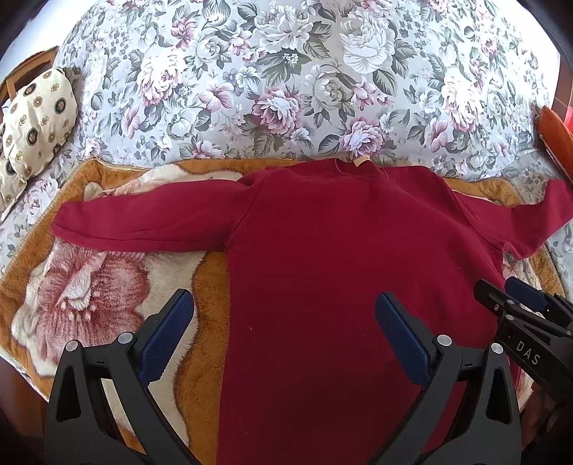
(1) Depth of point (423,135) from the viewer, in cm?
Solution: It's 31.7 cm away.
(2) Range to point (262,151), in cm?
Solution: Point (262,151) sits about 37.2 cm away.
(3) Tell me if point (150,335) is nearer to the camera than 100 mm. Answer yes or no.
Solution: yes
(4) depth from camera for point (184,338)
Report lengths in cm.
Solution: About 18.0 cm from the camera.
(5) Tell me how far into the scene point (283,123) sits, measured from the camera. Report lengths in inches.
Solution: Point (283,123) sits about 13.3 in away.
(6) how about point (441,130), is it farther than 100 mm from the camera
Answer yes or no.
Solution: yes
